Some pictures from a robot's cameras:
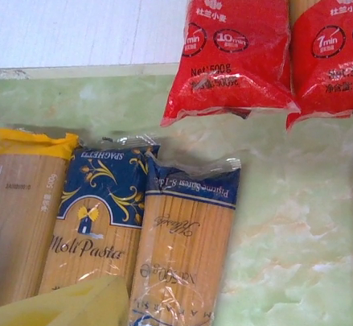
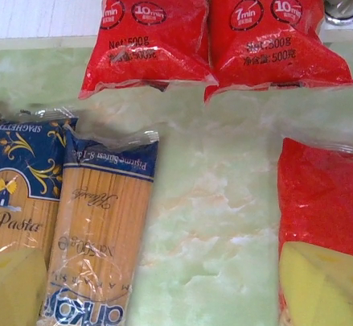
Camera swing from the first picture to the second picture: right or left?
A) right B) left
A)
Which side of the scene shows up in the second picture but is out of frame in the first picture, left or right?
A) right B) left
A)
